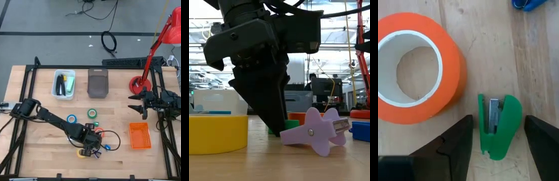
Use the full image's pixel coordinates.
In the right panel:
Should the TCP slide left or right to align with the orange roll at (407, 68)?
left
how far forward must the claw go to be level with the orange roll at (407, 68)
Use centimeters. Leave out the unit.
0.9
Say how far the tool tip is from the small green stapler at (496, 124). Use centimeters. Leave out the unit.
0.8
